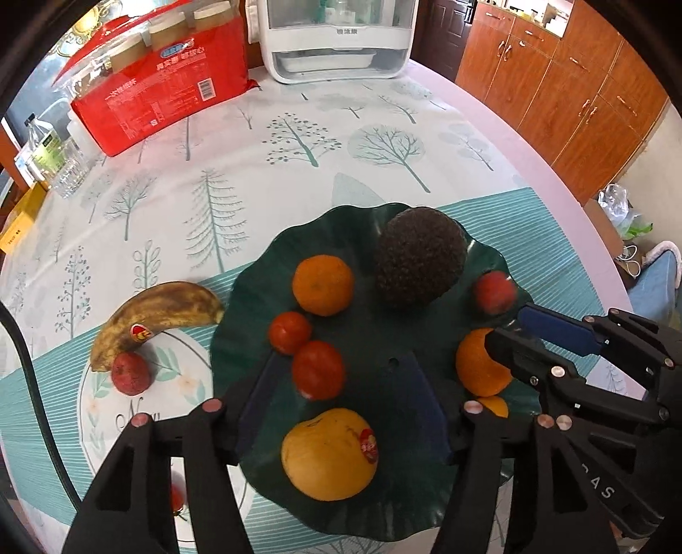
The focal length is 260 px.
The distance separating the smaller tomato at (290, 333) and the red tomato at (317, 375) is roughly 3.1 centimeters.
The browned banana at (157, 315) and the small red fruit at (129, 373) sit about 5.2 centimeters from each other.
From the camera's viewpoint, the farther of the dark green leaf-shaped plate at (239, 307) and the red package at (162, 98) is the red package.
Between the small red fruit at (129, 373) and the yellow fruit at (328, 454), the object deeper in the scene is the small red fruit.
The z-distance from the camera to the red tomato at (317, 375) is 14.5 centimeters.
The distance from the red package at (162, 98) to the spot at pixel (281, 136) is 23.1 centimeters.
The straight-line distance between the spot at pixel (284, 261) and the yellow fruit at (328, 454) is 12.9 centimeters.
The picture puts the avocado at (420, 255) at a depth of 14.9 centimeters.
